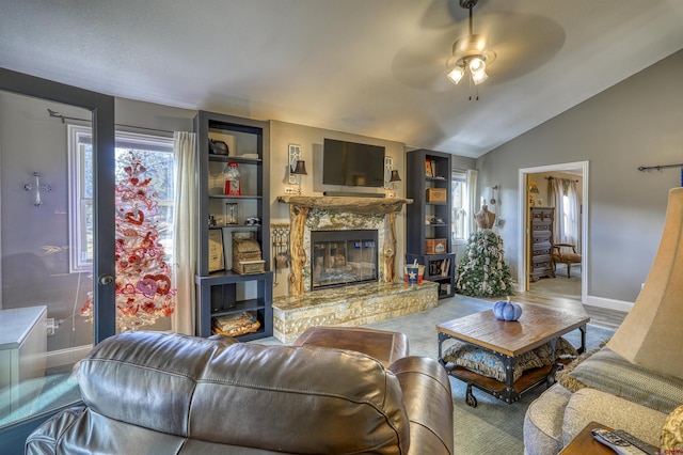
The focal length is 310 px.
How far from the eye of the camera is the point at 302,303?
11.5 feet

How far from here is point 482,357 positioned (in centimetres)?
228

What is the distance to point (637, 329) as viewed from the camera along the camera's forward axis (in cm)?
78

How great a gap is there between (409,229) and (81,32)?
169 inches

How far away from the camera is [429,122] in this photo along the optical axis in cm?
454

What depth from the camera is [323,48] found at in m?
2.83

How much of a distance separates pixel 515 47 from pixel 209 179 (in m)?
3.52

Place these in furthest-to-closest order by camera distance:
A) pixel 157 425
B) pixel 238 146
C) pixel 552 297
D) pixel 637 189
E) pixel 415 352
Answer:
pixel 552 297 > pixel 637 189 > pixel 238 146 > pixel 415 352 > pixel 157 425

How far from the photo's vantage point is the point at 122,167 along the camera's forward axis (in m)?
2.93

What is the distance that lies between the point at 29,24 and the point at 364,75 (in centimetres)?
263

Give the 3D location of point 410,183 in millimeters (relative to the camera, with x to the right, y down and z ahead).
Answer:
(1097, -706, 4992)

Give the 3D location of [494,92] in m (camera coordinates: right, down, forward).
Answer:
(2.00, -1.76, 4.09)

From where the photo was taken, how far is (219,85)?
9.93 feet

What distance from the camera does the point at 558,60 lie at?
3.66 m

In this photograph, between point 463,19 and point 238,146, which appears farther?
point 238,146

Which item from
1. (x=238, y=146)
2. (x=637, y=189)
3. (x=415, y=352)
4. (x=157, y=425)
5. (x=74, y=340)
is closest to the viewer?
(x=157, y=425)

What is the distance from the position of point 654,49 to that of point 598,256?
274 centimetres

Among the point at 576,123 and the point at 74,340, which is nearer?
the point at 74,340

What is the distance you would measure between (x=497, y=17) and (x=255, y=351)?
11.3ft

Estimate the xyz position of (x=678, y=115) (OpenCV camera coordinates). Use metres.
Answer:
(4.29, -1.42, 3.99)

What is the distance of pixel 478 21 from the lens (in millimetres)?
2883

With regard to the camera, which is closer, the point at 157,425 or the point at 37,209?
the point at 157,425

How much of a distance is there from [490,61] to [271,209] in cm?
287
